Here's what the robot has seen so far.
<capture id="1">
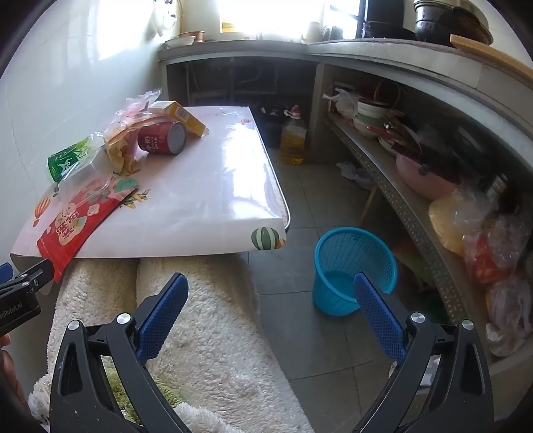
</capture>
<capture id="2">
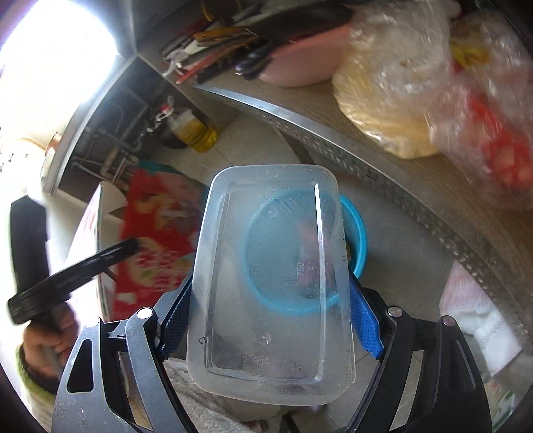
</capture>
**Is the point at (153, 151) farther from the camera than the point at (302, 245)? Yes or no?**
Yes.

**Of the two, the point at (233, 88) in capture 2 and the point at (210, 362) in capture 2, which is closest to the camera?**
The point at (210, 362) in capture 2 is closest.

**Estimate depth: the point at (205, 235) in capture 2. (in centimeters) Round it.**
Approximately 11 centimeters.

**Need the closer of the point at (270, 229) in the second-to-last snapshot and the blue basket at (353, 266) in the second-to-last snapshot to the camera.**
Pretty sure it's the point at (270, 229) in the second-to-last snapshot.

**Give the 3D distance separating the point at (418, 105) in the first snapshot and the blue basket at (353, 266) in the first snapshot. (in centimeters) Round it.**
Close to 95 centimeters.

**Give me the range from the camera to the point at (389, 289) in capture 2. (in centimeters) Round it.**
It's about 42 centimeters away.

